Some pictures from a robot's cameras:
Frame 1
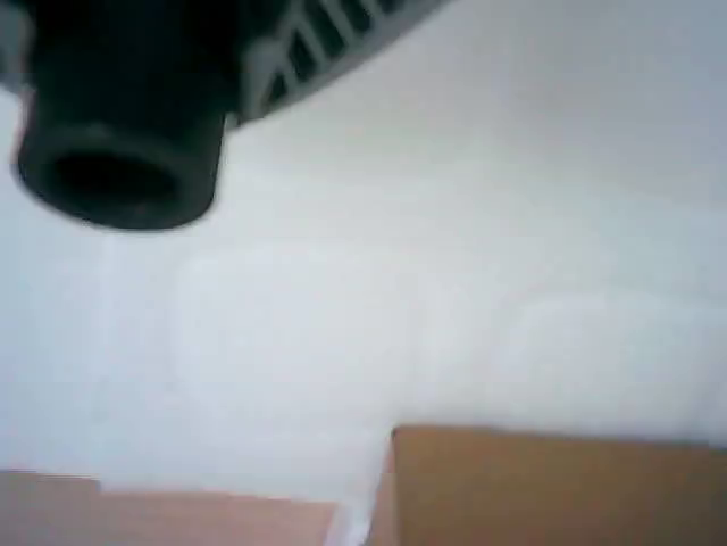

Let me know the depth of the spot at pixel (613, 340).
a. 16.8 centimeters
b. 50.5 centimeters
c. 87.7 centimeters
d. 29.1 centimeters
a. 16.8 centimeters
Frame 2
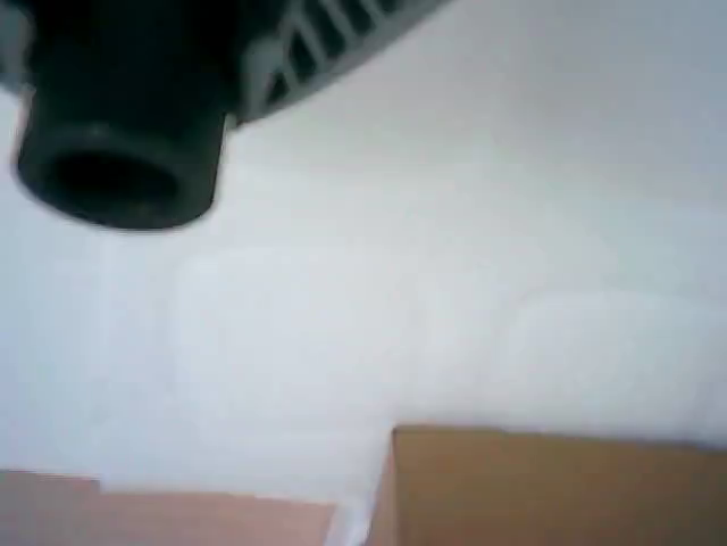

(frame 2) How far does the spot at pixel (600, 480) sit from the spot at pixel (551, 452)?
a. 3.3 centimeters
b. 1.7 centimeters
b. 1.7 centimeters
